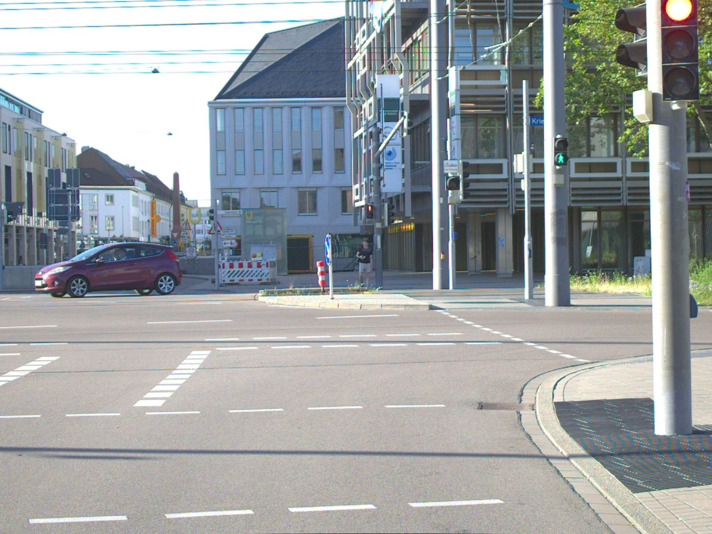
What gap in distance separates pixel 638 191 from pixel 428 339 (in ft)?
150

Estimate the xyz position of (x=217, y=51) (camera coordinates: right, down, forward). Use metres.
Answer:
(-3.08, -4.78, 34.07)

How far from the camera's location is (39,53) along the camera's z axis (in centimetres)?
3359

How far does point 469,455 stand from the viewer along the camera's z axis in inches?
419

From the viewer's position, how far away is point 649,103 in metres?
66.1

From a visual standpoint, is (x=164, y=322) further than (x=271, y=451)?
Yes

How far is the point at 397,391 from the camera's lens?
14853mm

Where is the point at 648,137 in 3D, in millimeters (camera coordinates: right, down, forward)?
(11950, -5240, 62132)

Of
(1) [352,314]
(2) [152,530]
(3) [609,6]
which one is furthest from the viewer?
(3) [609,6]

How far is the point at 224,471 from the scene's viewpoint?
9.91 metres

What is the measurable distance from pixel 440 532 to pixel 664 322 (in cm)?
1812

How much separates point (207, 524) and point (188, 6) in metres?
27.2

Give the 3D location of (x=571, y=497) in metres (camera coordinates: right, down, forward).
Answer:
(1.26, 1.34, 8.92)

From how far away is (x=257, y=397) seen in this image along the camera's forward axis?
47.4ft

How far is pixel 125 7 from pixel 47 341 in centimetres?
1338

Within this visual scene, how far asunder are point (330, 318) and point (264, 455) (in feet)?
52.7

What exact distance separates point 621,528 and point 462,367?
953cm

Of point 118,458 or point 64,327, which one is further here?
point 64,327

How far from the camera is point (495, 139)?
72.3 meters

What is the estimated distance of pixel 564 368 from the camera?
17598mm

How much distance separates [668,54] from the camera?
58.1m

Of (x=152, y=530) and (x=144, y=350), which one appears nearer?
(x=152, y=530)

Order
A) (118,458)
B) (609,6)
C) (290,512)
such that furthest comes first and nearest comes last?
(609,6) > (118,458) > (290,512)
